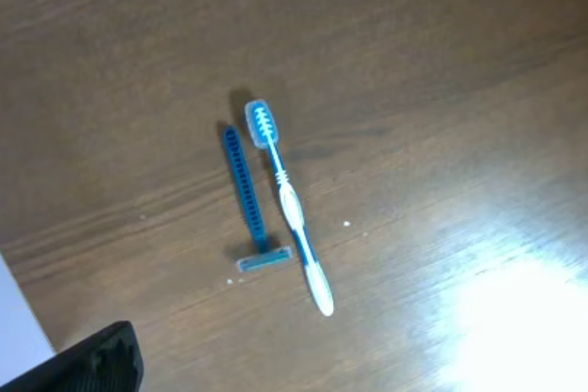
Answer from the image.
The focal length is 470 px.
if the hand moves 43 centimetres straight ahead, does it still fall short of the toothbrush seen at (x=264, y=133)
Return a boolean. False
Is the toothbrush seen at (x=264, y=133) leftward or rightward of the gripper? Left.
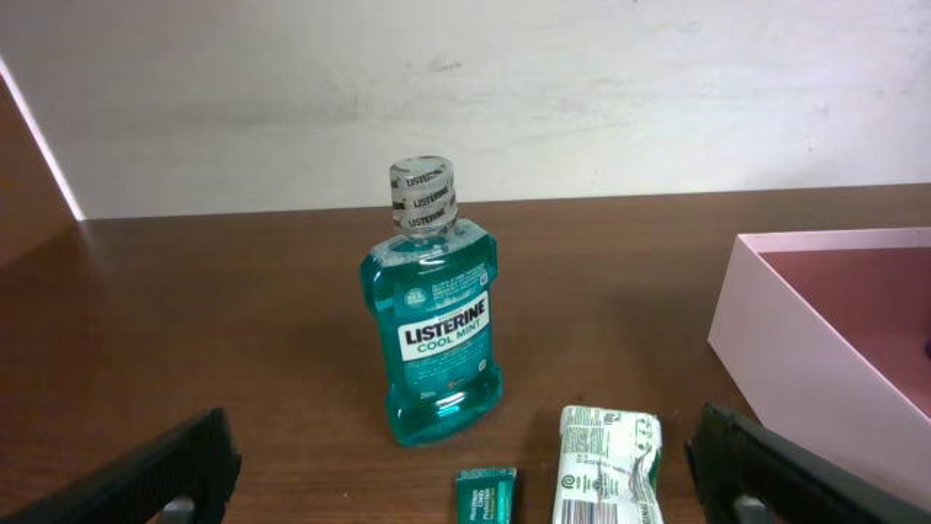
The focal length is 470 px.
if the hand moves 6 centimetres straight ahead, does it still fall short of the teal mouthwash bottle
Return a boolean. True
Is the teal mouthwash bottle leftward or rightward of the gripper? Left.
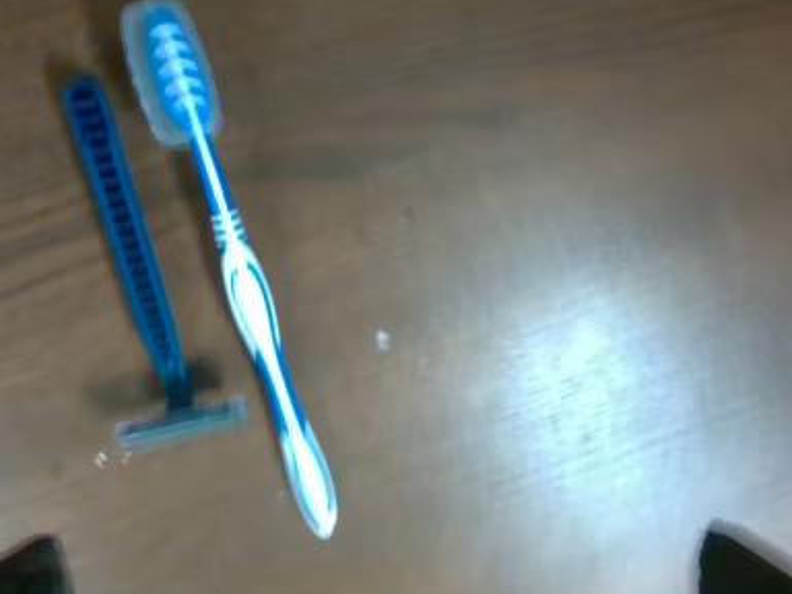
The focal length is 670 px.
if the hand moves 7 centimetres straight ahead, does it still fall short of the toothbrush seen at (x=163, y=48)
Return a boolean. True
Is the toothbrush leftward or rightward of the gripper? Left.
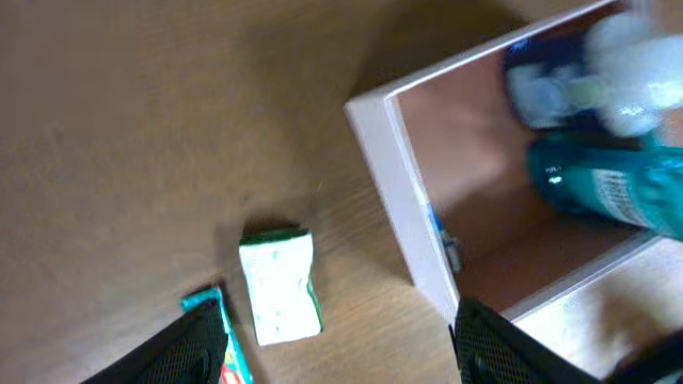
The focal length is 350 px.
if the hand moves 9 centimetres straight ahead, does it still fall short of the teal bottle
Return a boolean. True
Is the teal bottle leftward or rightward of the gripper? Right.
